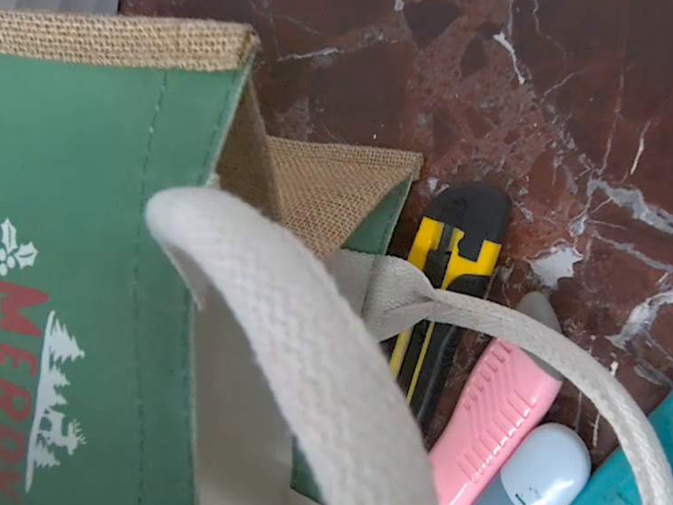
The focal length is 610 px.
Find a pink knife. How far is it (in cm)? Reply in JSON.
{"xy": [509, 387], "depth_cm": 24.9}
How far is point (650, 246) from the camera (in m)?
0.238
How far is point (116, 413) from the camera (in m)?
0.204
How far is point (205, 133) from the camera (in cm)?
18.9
